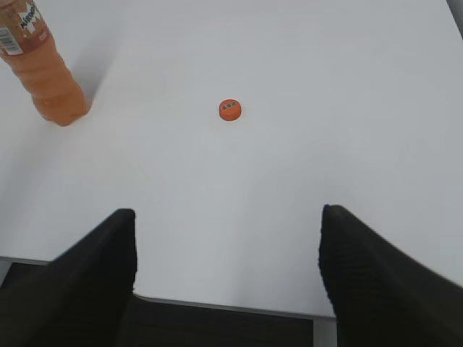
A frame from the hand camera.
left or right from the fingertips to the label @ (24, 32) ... left
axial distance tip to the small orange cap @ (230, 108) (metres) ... 0.343
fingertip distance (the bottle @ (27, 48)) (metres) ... 0.368
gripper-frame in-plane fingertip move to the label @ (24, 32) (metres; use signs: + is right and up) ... [-0.205, +0.041]
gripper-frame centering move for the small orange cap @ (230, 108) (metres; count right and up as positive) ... [+0.007, -0.054]
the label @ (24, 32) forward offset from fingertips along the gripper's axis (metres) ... 0.297
